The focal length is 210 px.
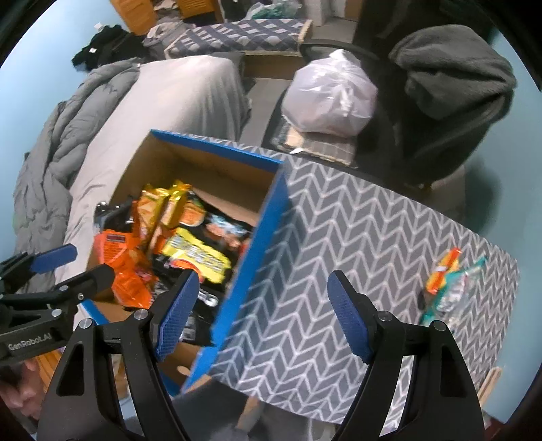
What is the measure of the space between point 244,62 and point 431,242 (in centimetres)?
142.1

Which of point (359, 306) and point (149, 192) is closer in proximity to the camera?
point (359, 306)

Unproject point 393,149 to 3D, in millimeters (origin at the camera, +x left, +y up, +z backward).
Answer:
(-384, 207, -493)

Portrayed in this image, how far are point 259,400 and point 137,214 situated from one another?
30.9 centimetres

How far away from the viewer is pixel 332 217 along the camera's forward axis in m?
0.276

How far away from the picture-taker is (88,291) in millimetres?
96

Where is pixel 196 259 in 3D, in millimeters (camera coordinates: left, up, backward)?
(59, -35, -180)

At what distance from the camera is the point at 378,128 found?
52.1cm

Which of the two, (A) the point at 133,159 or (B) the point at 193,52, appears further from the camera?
(B) the point at 193,52

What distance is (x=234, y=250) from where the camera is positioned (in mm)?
196

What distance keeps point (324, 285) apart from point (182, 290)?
0.685ft

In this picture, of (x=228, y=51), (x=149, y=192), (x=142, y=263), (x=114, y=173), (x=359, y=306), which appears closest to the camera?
(x=359, y=306)

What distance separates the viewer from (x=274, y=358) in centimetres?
24.1

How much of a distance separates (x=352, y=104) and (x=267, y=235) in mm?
407

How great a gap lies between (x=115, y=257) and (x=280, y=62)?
4.646 ft

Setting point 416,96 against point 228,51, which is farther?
point 228,51

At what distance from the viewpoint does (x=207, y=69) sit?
2.594 feet

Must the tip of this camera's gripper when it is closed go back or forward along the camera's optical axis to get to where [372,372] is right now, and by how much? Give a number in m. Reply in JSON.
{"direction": "back", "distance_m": 0.081}

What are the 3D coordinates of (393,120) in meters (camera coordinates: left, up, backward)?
(-0.424, 0.321, -0.516)

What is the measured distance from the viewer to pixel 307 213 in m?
0.284

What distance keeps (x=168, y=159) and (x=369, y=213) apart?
1.084 feet

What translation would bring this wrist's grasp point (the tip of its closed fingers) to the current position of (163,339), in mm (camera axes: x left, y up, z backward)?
(41, -12, 60)

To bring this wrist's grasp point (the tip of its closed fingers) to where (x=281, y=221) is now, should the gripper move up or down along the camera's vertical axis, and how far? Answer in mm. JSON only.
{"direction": "up", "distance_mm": 36}

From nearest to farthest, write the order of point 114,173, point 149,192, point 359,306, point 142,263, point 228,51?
point 359,306 < point 142,263 < point 149,192 < point 114,173 < point 228,51

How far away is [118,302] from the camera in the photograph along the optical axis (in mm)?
290

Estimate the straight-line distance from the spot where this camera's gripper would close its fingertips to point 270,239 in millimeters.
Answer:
149

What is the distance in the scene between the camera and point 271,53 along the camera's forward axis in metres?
0.996
